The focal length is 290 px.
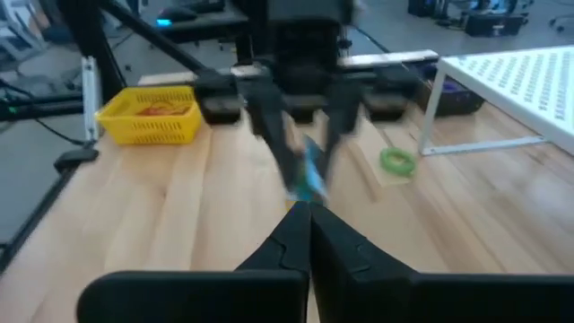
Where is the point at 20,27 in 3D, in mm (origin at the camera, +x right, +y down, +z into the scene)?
(-2252, -1161, 2468)

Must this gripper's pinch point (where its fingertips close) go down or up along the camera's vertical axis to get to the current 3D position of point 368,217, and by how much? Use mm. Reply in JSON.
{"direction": "down", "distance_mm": 43}

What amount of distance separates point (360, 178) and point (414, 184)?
0.07 meters

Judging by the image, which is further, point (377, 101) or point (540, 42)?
point (540, 42)

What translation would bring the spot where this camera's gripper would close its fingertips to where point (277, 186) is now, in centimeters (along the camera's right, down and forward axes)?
(-2.0, 1.1, 27.5)

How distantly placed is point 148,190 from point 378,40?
11.645ft

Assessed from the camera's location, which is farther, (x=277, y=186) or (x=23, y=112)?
(x=23, y=112)

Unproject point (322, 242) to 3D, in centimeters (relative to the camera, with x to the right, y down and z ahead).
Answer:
(1.0, 2.2, 8.0)

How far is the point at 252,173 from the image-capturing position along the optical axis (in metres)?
0.41

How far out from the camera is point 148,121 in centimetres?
44.1

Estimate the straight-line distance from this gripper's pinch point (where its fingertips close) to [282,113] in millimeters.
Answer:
130

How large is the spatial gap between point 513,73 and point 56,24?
3579mm

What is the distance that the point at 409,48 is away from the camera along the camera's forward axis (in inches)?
123.21

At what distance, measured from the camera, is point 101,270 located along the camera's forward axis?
0.30 metres

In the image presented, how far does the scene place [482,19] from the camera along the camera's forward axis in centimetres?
330.8

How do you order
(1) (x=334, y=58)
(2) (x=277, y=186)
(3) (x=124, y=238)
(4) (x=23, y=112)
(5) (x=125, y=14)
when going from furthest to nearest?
(4) (x=23, y=112)
(5) (x=125, y=14)
(2) (x=277, y=186)
(3) (x=124, y=238)
(1) (x=334, y=58)

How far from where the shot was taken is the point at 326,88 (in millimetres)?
242

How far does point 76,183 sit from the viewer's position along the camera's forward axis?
1.343 feet

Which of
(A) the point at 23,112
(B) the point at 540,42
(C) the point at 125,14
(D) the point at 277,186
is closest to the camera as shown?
(D) the point at 277,186

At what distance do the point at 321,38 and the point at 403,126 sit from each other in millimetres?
315

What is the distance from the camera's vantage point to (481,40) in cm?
322.2

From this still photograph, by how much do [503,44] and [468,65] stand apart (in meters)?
3.71

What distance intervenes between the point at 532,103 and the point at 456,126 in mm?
241

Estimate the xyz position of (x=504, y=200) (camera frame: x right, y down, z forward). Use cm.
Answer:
(26.1, 4.4, 34.2)

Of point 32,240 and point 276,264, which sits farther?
point 32,240

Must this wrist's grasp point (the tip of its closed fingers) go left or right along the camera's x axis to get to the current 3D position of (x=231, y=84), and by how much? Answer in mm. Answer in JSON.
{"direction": "left", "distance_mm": 54}

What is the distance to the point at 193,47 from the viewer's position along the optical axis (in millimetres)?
944
